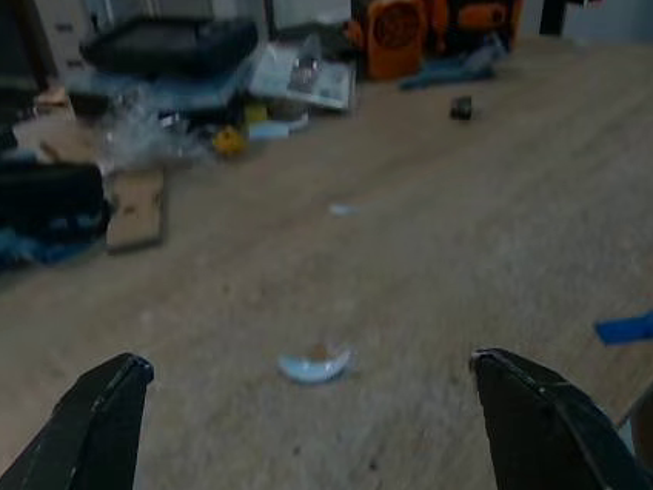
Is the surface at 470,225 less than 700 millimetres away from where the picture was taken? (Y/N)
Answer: Y
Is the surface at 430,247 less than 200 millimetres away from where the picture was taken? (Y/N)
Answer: N
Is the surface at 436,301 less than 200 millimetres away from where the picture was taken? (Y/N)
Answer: N
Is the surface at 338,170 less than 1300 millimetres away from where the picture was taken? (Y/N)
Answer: Y
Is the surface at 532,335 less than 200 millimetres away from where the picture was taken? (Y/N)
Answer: N
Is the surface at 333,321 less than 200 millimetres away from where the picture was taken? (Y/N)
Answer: N
